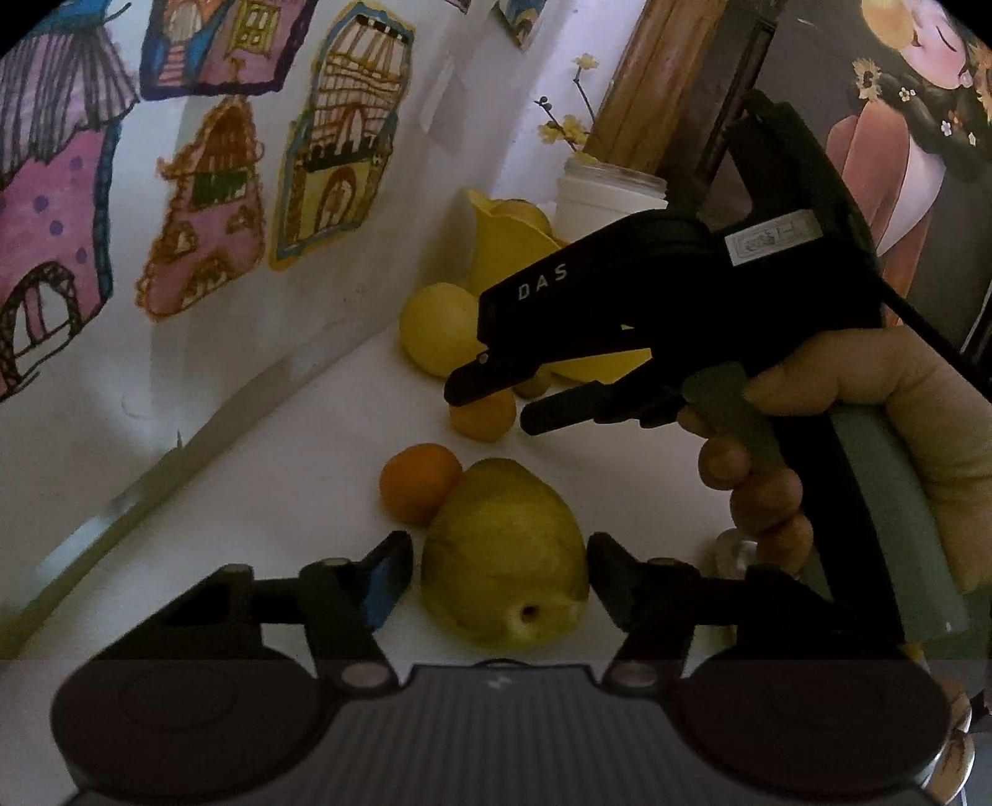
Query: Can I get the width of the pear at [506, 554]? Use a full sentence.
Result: To grasp the pear at [506, 554], the gripper must open about 5.5 cm.
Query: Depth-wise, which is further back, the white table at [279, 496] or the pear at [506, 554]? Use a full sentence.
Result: Of the white table at [279, 496] and the pear at [506, 554], the one farther from the camera is the white table.
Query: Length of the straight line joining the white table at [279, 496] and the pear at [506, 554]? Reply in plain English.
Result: Straight-line distance, the white table at [279, 496] to the pear at [506, 554]: 9.3 cm.
